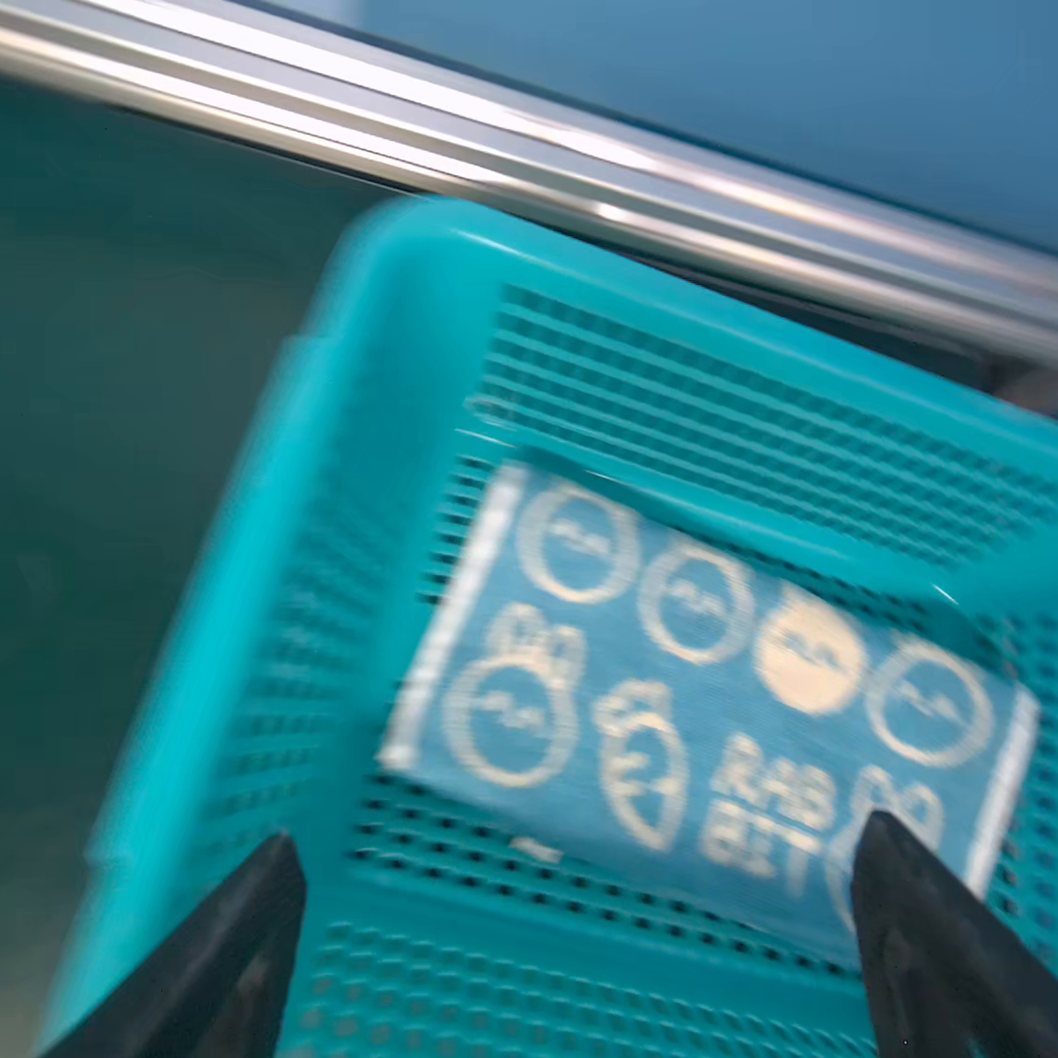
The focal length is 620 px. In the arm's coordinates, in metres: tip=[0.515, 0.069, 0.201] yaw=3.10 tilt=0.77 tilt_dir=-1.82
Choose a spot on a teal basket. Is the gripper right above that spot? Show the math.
Teal basket: pixel (494, 977)
Where the gripper would land: (464, 774)
Offset right in the picture ≈ 0.013 m
Offset up in the picture ≈ -0.067 m
Picture right, in the arm's axes = (cos(yaw), sin(yaw)) = (cos(3.10), sin(3.10)) = (-0.999, 0.042)
Picture up, in the arm's axes = (-sin(yaw), cos(yaw)) = (-0.042, -0.999)
Move = offset right · picture right + offset up · picture up = 0.013 · (-0.999, 0.042) + (-0.067) · (-0.042, -0.999) = (-0.010, 0.067) m
Goal = tip + move = (0.515, 0.069) + (-0.010, 0.067) = (0.505, 0.136) m
Distance to move = √((-0.010)² + 0.067²) = 0.068 m
Lined up (within 0.02 m)? 0.068 ≥ 0.02, so no
